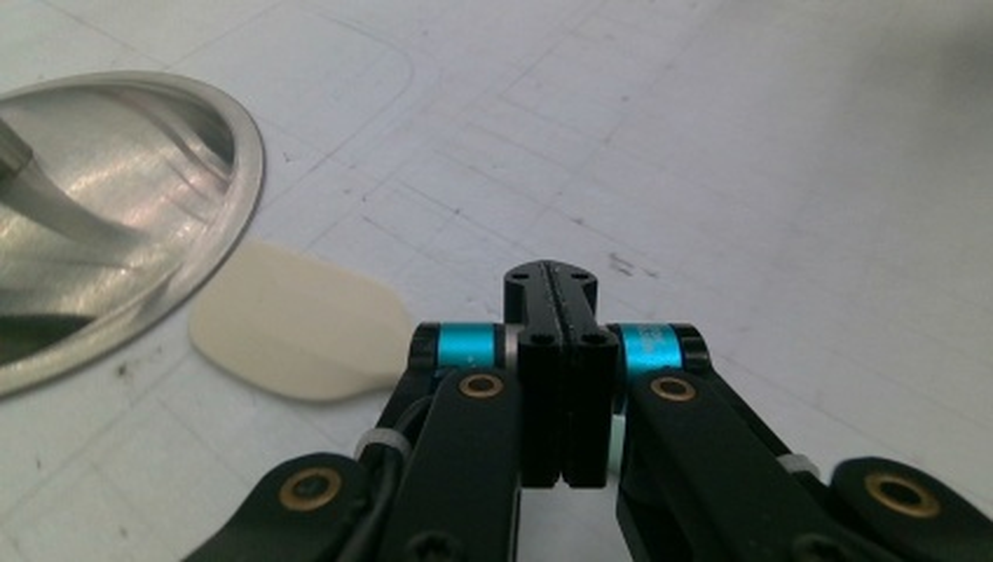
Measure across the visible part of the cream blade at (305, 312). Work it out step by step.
Physical size ≈ 4.3 cm
Opposite edges: (278, 395), (322, 263)
Size in the image = √((322 - 278)² + (395 - 263)²) = 139 px
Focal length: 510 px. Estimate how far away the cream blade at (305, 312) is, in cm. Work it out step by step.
Depth = focal length · physical size / size in the image = 510 · 4.3 / 139 = 15.8 cm
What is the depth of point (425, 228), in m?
0.17
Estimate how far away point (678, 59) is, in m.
0.22
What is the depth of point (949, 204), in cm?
17.1
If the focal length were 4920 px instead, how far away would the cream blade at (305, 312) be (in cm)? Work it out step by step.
Depth = focal length · physical size / size in the image = 4920 · 4.3 / 139 = 152.2 cm
